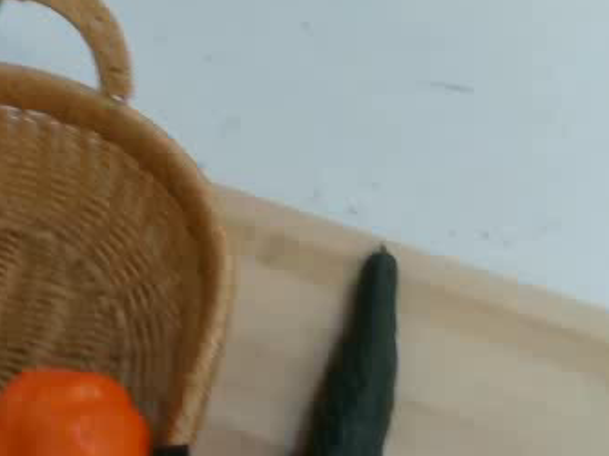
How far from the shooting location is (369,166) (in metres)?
0.625

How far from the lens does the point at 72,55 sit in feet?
2.192

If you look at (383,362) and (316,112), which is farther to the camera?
(316,112)

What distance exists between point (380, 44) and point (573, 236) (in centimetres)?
17.7

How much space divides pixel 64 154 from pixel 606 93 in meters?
0.327

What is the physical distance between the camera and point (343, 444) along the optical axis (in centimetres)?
46.2

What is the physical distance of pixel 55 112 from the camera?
0.541 meters

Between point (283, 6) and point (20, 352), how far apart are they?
30.7cm

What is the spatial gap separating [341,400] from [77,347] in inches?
5.12

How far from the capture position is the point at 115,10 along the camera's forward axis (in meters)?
0.696

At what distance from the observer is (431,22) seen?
2.330ft

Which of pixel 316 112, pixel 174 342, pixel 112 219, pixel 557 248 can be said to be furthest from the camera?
pixel 316 112

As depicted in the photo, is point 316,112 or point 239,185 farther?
point 316,112

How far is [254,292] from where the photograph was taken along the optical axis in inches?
21.70

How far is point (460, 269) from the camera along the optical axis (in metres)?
0.572

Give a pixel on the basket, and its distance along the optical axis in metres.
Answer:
(199, 238), 0.494 metres

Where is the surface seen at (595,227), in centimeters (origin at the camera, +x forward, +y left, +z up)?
(60.8, -15.5, 0.0)

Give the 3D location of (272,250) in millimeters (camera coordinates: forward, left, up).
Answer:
(569, 16, -12)
